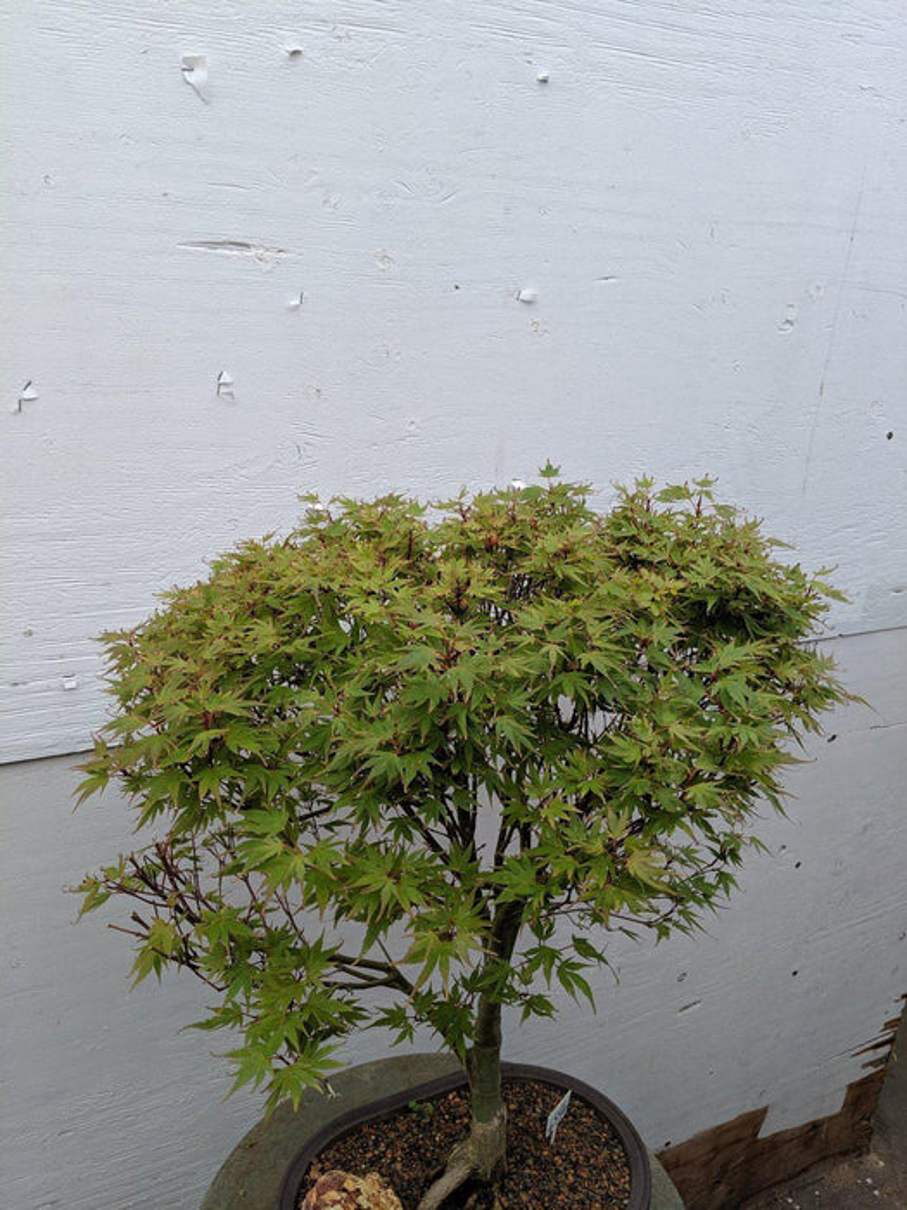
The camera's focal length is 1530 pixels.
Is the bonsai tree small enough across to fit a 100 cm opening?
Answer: yes
